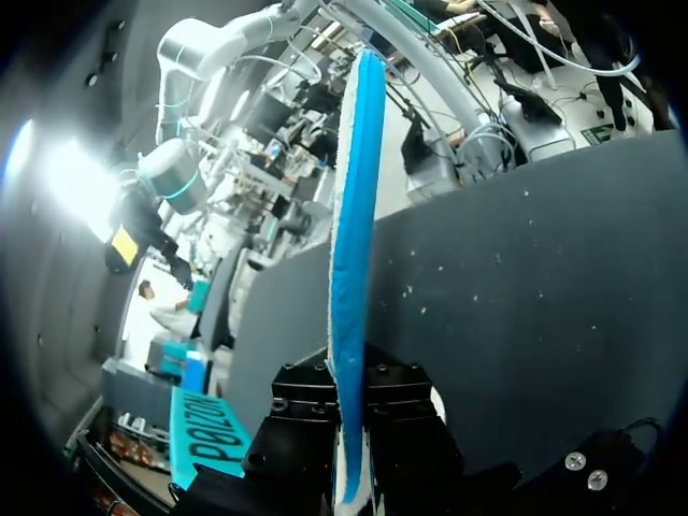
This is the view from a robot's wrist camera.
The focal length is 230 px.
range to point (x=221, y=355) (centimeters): 107.7
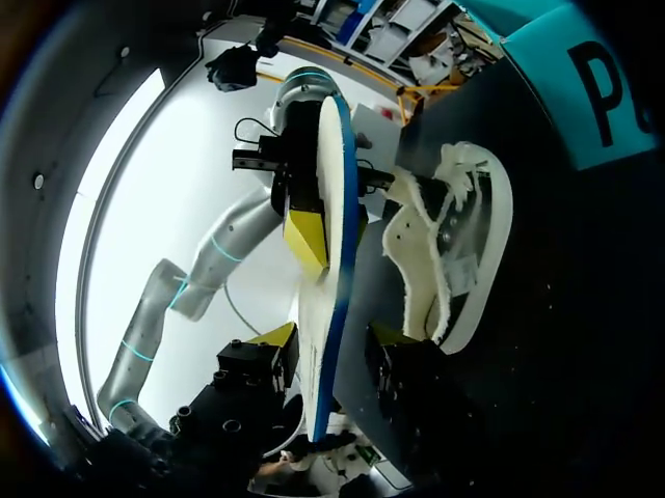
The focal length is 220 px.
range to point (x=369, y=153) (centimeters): 48.3
